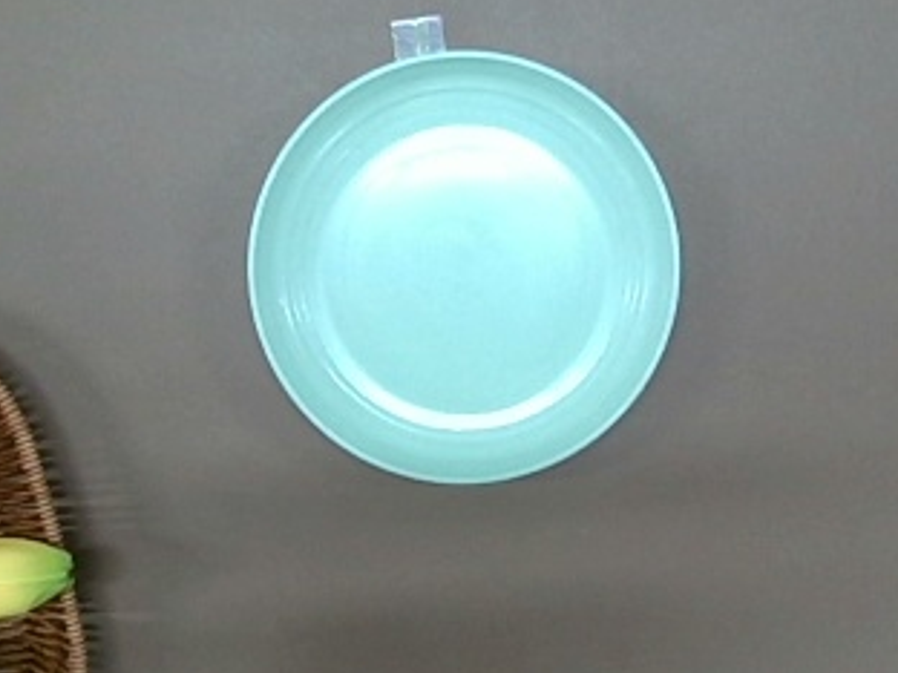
Input: The plate at x=464, y=234 — how wide is it in reality, in millimeters?
Output: ~196 millimeters.
Input: What distance is the plate at x=464, y=234 from the camera at, in millimeters?
Output: ~527 millimeters.
